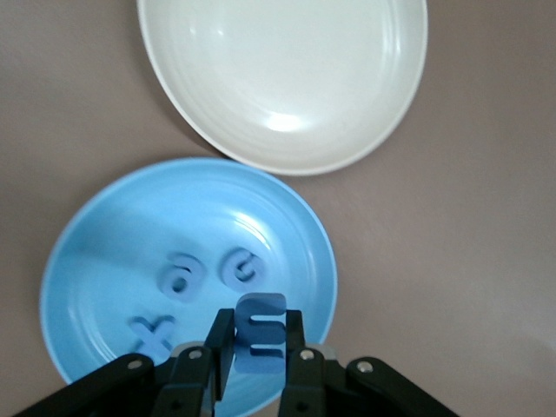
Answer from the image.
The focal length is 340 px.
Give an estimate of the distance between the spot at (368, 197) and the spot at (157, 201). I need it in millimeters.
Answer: 165 mm
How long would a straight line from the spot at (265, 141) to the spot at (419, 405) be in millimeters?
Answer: 183 mm
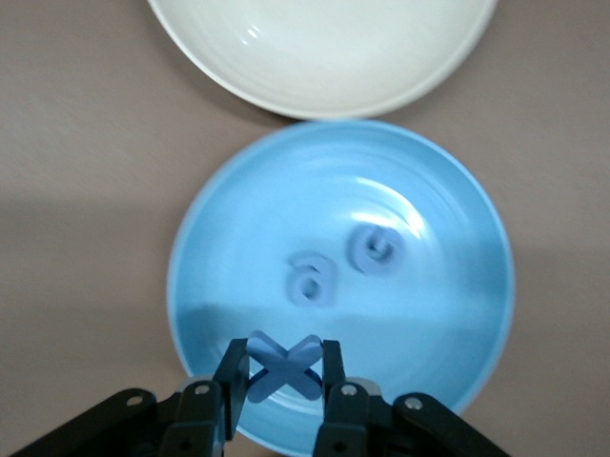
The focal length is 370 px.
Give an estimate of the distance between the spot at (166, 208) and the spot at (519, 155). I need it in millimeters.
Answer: 221 mm
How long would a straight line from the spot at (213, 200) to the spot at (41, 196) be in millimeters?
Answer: 104 mm
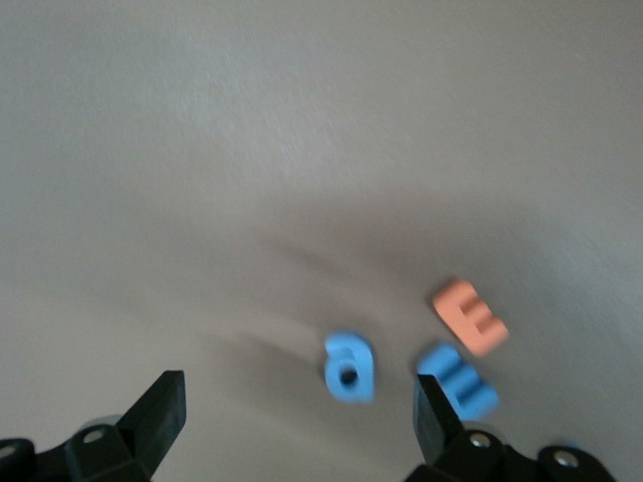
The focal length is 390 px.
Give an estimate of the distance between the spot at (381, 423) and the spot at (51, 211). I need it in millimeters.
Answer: 208 mm
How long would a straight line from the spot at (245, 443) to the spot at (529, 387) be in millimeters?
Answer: 153 mm
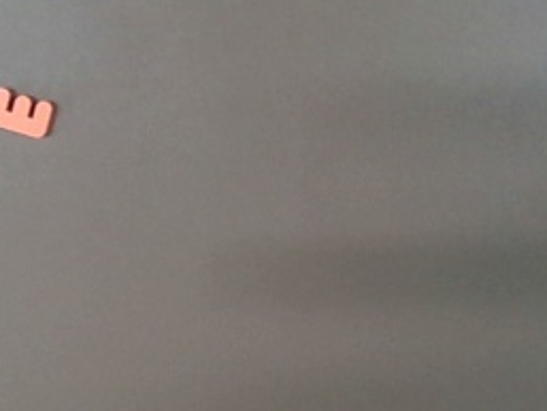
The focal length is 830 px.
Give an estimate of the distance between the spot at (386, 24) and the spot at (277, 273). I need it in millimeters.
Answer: 144 mm
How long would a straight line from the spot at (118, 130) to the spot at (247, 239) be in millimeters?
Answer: 91 mm
